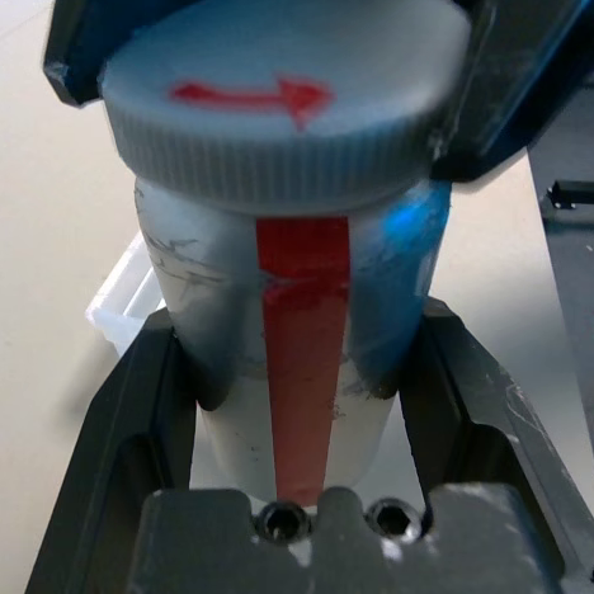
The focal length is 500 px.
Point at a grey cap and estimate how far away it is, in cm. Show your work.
Position in the image: (286, 99)
Opposite edges: (105, 99), (446, 99)
Size in the image = 446 - 105 = 341 px
True size ≈ 4.3 cm
Distance from the camera = focal length × true size / size in the image = 500 × 4.3 / 341 = 6.3 cm
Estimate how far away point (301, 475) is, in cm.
11.1
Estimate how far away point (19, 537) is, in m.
0.20
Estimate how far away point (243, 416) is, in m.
0.10
